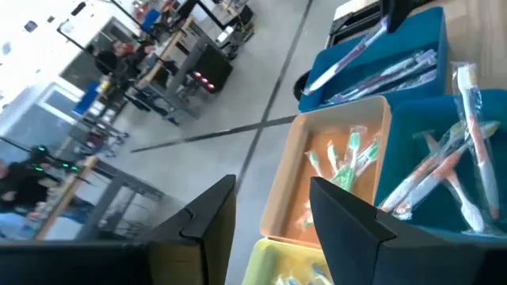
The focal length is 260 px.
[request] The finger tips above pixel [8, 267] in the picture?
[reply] Yes.
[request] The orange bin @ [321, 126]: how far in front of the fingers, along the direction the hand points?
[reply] 420 mm.
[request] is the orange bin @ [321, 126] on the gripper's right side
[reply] Yes.
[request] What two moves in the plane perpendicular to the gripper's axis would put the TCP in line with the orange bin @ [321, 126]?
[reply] 126 mm right and 91 mm down.
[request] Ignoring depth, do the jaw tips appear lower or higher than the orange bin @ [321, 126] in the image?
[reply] Lower.
